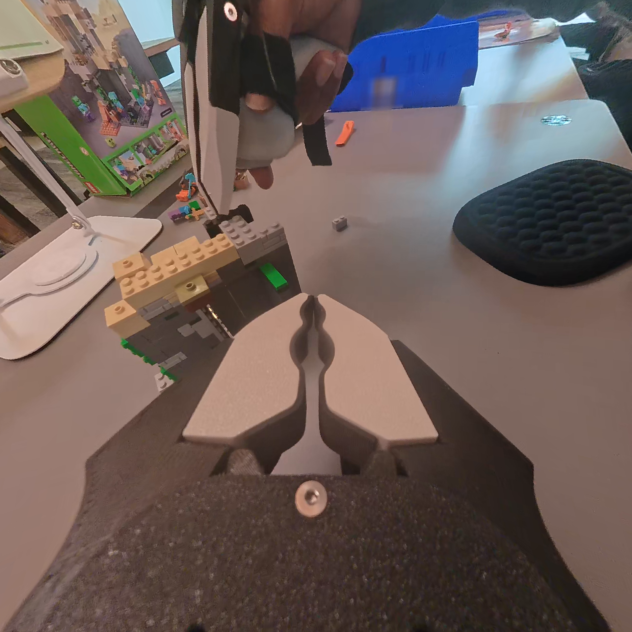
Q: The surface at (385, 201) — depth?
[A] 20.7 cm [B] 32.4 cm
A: [B] 32.4 cm
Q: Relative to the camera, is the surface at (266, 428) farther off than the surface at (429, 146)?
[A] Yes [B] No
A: [B] No
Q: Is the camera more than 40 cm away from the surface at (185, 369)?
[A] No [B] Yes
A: [A] No
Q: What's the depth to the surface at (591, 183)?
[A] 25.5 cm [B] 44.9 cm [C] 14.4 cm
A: [A] 25.5 cm
